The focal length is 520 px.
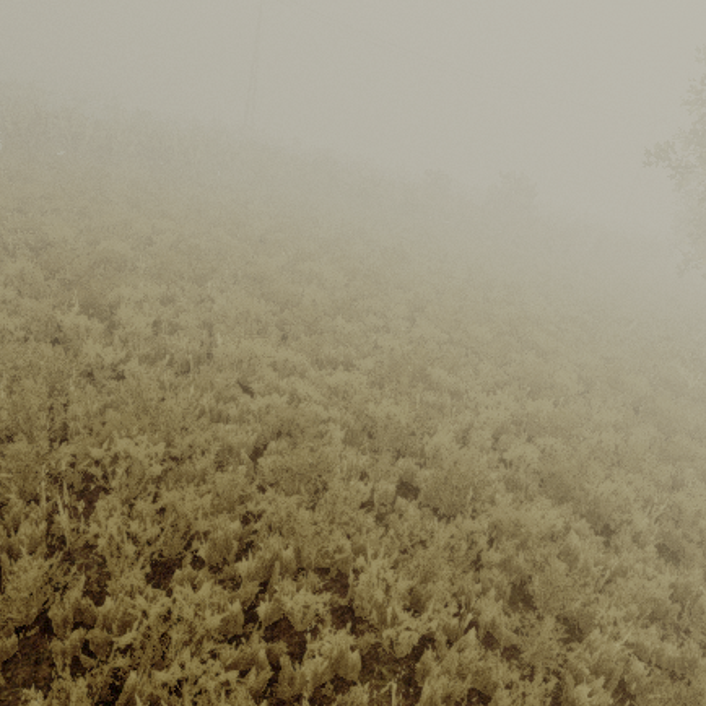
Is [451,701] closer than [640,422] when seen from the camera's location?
Yes

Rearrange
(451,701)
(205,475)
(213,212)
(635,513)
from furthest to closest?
(213,212)
(635,513)
(205,475)
(451,701)

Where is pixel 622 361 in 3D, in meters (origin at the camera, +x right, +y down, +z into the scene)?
(6.37, 0.19, 11.64)

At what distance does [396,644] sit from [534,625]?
1.41 m

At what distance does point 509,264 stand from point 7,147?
59.9 ft

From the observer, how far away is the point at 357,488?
18.9 feet

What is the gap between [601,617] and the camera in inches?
194

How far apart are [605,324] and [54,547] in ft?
44.9

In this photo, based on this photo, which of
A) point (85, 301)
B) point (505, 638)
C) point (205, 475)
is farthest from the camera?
point (85, 301)

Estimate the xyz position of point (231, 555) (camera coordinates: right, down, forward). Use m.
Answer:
(-1.03, 1.76, 4.82)

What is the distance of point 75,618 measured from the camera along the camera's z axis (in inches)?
168

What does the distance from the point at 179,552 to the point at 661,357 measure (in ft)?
37.7

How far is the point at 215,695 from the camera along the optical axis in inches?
137

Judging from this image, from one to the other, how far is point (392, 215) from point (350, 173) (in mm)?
6863

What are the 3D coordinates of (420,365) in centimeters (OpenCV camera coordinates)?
(120, 19, 888)

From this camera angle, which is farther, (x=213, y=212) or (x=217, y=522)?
(x=213, y=212)

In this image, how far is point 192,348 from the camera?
8099 millimetres

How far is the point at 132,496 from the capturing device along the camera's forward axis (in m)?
5.41

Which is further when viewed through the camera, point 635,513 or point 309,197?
point 309,197

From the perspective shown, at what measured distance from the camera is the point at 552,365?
1032 cm

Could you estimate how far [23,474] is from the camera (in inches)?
198

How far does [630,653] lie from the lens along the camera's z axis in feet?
14.9
